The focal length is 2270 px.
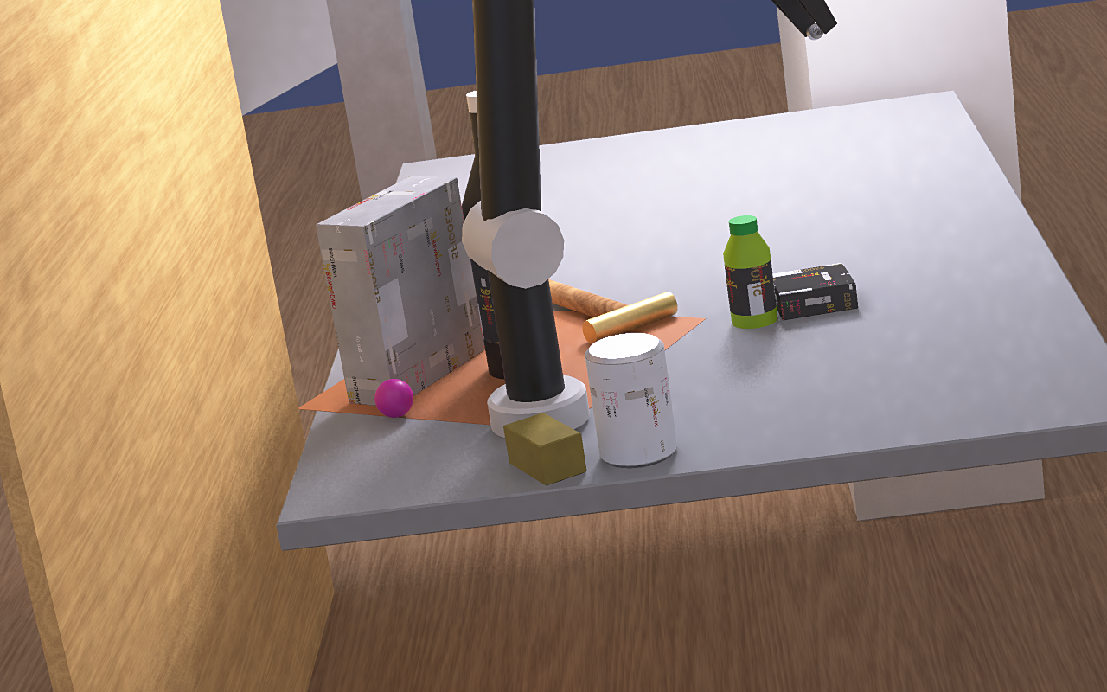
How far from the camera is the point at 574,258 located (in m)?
2.762

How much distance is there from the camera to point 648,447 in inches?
82.81

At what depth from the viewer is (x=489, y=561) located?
3596 mm

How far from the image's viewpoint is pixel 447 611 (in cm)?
344.6

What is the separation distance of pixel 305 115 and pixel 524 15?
4775 mm

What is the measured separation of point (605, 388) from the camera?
6.857 feet

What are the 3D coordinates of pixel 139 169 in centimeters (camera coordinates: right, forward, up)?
(-48.8, 267.3, 20.8)

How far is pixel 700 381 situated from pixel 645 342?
207 millimetres

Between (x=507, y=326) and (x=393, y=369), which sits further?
(x=393, y=369)

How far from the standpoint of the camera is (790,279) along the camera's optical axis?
2471 millimetres

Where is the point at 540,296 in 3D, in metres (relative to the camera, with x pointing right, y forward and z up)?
(-0.012, 2.188, 0.048)

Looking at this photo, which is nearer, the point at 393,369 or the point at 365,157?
the point at 393,369

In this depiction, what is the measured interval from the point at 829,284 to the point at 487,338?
0.375m

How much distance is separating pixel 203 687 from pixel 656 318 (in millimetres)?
703

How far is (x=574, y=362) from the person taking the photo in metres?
2.410

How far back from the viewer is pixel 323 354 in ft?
15.358

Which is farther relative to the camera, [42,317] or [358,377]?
[358,377]
